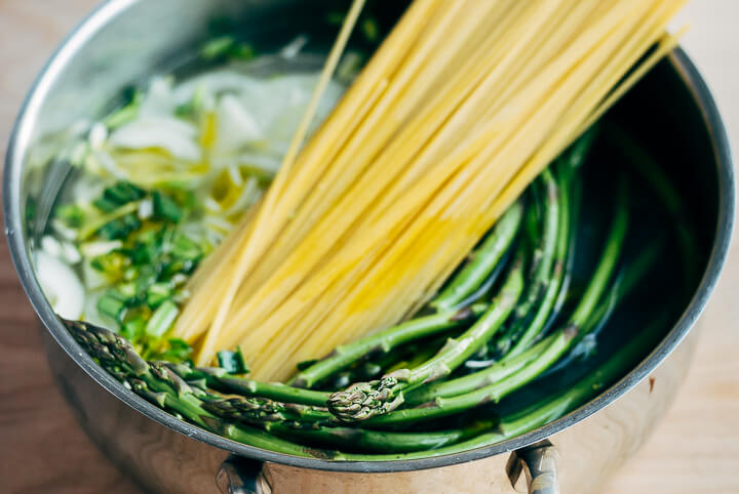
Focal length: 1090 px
The chopped green onion at pixel column 227, row 49 width (centimeters)? Roughly is fine.

1 cm.

In this image, which is closer: the asparagus spear at pixel column 548, row 404 or the chopped green onion at pixel column 227, row 49?

The asparagus spear.

the depth at the green vegetable at pixel column 435, row 366 (centimeters)? Roughly is fine.

36 cm.

